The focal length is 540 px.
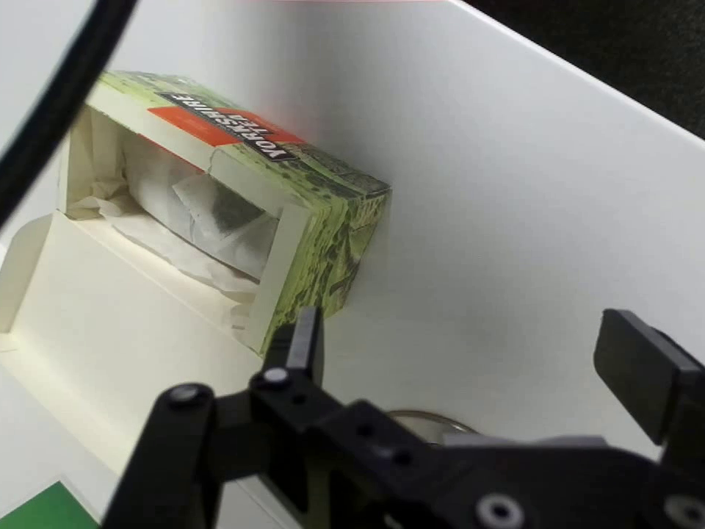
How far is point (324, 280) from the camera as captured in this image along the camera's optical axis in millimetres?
424

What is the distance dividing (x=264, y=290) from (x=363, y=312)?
0.141m

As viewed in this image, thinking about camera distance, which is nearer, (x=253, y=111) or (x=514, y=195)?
(x=514, y=195)

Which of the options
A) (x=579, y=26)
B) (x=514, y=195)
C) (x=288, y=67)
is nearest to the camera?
(x=514, y=195)

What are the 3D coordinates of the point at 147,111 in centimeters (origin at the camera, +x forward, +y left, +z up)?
(38.5, 14.5, 10.9)

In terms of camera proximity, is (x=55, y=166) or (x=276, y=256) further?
(x=55, y=166)

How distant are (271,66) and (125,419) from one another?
0.326 metres

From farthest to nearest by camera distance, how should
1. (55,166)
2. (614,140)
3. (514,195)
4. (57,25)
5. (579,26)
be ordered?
(579,26)
(55,166)
(57,25)
(514,195)
(614,140)

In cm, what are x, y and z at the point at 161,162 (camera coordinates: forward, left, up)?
(47.3, 16.6, 8.9)

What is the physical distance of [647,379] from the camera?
135mm

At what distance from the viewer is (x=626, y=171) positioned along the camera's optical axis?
361mm

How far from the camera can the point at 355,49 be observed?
17.01 inches

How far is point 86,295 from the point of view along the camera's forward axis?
1.565ft

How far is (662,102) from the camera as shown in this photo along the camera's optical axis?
1.135 m

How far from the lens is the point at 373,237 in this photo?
1.536 feet

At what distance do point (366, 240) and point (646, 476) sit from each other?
1.229 feet

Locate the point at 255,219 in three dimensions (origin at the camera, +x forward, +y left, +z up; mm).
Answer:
(448, 81, 38)

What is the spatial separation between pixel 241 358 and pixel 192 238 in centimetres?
13.3

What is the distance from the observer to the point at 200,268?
46.3 centimetres

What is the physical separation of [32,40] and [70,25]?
0.235 ft

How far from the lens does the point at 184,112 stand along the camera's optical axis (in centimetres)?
40.7

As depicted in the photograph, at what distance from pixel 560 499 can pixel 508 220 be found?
343 mm
